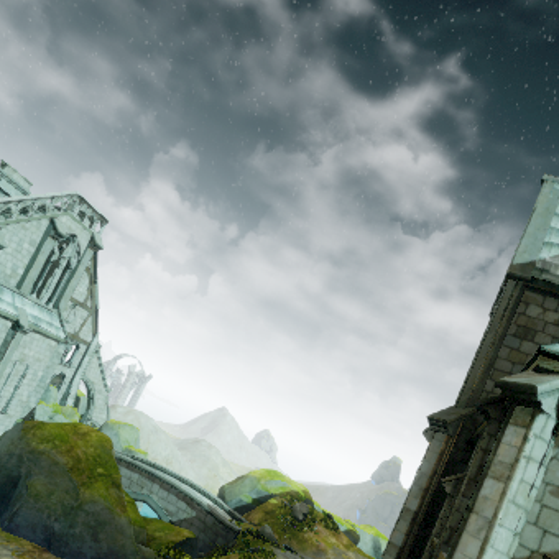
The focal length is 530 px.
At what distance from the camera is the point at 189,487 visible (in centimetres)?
3285

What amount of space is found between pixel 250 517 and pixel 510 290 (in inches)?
881

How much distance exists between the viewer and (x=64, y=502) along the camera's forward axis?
15.2 metres

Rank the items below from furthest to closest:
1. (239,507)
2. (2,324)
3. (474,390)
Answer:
(239,507) > (2,324) > (474,390)

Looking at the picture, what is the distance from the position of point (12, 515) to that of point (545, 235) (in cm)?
2036

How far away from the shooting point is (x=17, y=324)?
27013 mm

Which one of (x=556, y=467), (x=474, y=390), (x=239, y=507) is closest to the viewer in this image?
(x=556, y=467)

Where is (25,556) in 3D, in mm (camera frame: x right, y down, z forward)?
(-7168, 7817, 13309)

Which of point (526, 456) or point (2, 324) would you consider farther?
point (2, 324)

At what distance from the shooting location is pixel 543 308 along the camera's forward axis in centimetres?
1848

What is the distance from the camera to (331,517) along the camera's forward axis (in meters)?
36.3

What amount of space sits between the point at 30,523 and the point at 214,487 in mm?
63990

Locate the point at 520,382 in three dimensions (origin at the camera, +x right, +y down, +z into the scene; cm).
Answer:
(350, 158, 789)

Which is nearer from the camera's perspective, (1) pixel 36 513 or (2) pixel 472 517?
(2) pixel 472 517

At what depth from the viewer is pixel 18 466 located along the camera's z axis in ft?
52.1

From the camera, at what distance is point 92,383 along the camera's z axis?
4117 centimetres

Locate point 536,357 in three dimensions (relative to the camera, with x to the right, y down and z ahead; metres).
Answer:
(3.92, 1.28, 8.33)

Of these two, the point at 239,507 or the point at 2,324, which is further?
the point at 239,507

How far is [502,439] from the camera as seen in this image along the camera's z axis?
8008mm

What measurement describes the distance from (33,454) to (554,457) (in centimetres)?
1507

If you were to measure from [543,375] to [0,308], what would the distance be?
26265 mm

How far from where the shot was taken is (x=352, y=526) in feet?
134

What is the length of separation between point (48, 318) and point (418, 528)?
2326 centimetres
